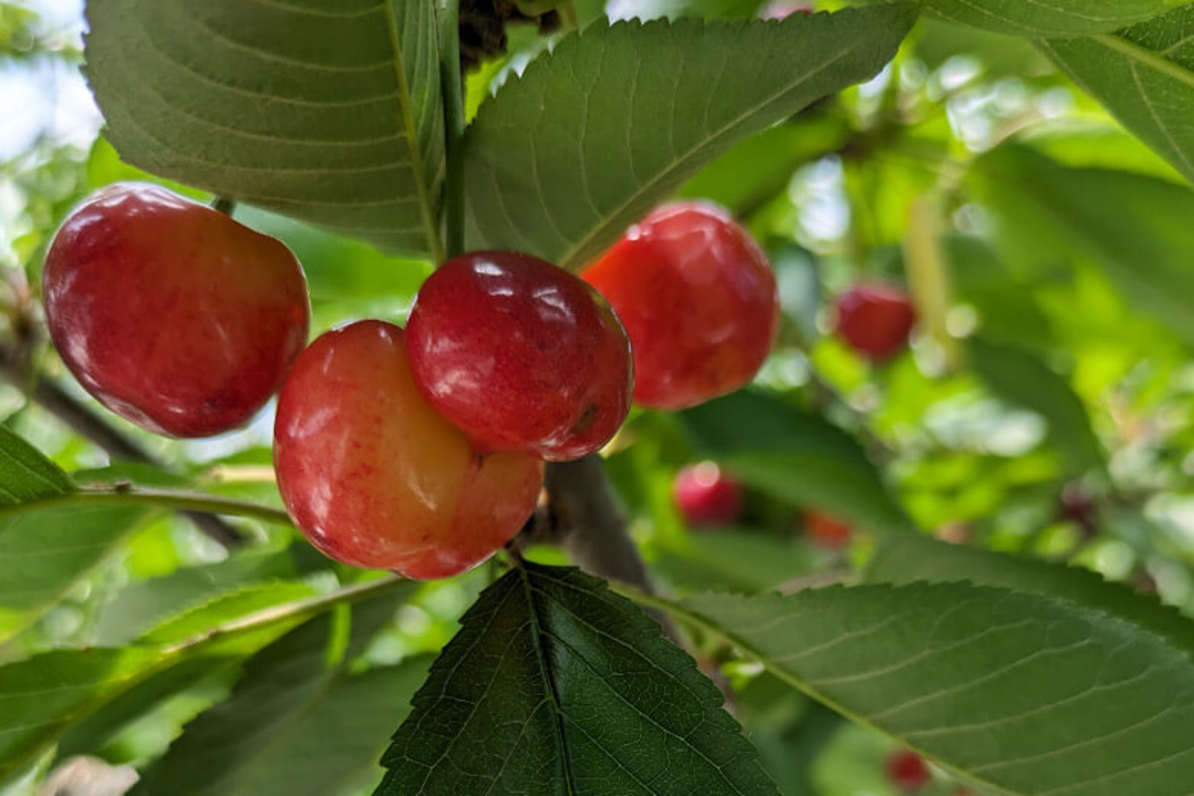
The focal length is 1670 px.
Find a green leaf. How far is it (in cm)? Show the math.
Location: (567, 704)
Opposite edges: (420, 692), (735, 723)
Span in pixels = sqrt((735 - 420)^2 + (723 - 692)^2) = 317 px
Physical span ≈ 2.8 cm
Depth = focal length * physical span / span in pixels = 1670 * 2.8 / 317 = 14.8 cm
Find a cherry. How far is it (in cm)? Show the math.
Location: (391, 464)
Opposite edges: (290, 375), (492, 553)
Span in pixels = sqrt((492 - 290)^2 + (553 - 375)^2) = 269 px
Physical span ≈ 2.2 cm
Depth = focal length * physical span / span in pixels = 1670 * 2.2 / 269 = 13.7 cm
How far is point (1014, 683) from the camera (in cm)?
16.0
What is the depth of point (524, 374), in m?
0.136
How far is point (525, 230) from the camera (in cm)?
15.8
